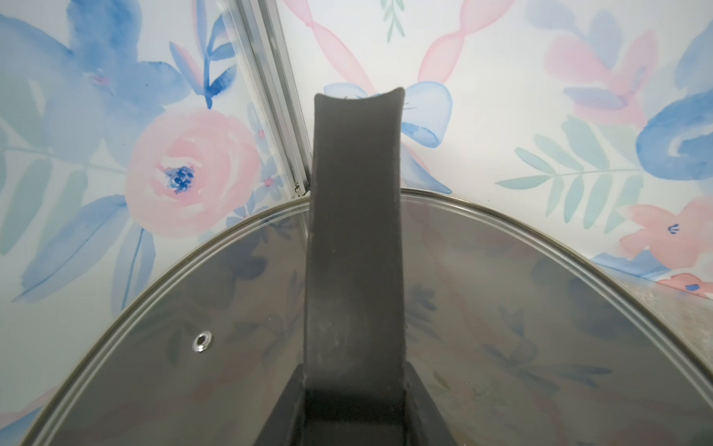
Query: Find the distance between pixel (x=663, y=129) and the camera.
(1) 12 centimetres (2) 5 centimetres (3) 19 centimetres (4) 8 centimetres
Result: 3
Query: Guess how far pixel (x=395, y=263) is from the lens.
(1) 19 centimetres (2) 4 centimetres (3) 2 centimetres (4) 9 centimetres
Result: 4
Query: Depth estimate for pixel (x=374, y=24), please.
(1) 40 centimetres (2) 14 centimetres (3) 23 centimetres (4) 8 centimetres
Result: 3
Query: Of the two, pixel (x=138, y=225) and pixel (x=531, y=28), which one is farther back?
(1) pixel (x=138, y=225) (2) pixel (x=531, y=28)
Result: 1
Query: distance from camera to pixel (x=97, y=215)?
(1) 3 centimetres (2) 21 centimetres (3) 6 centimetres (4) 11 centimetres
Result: 2
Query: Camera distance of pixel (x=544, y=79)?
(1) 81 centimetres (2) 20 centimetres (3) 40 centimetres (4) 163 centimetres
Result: 2
